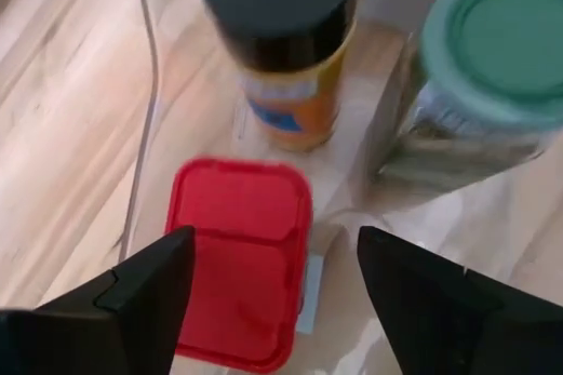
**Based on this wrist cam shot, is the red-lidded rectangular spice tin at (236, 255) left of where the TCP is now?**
Yes

